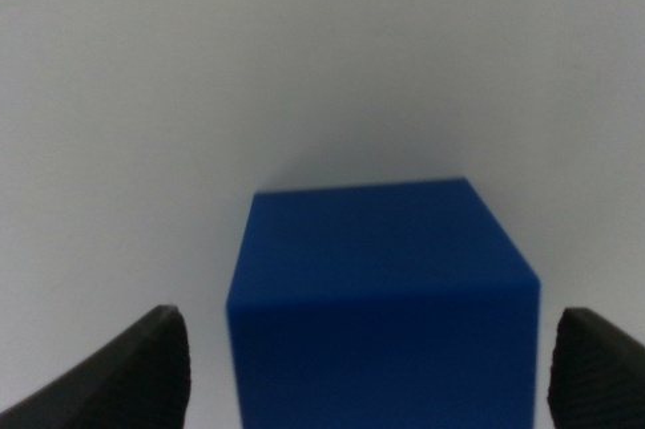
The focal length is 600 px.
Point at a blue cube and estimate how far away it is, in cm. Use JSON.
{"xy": [383, 296], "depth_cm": 10.8}
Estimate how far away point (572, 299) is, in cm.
17.1
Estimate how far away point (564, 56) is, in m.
0.144
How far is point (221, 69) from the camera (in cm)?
14.3
